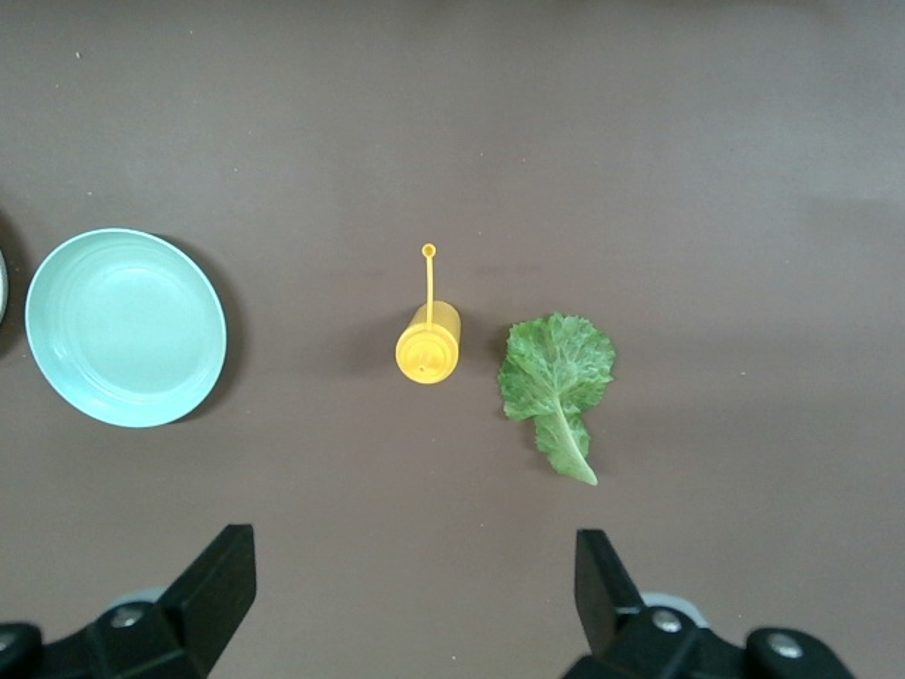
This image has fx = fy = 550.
How much further along its pointing direction must the tool tip go to reach the level of the leaf at (557, 364)?
Options: 37.6 cm | 20.1 cm
37.6 cm
how far left-right is the leaf at (557, 364) relative to the hand
Options: 11.5 cm right | 11.5 cm left
11.5 cm right
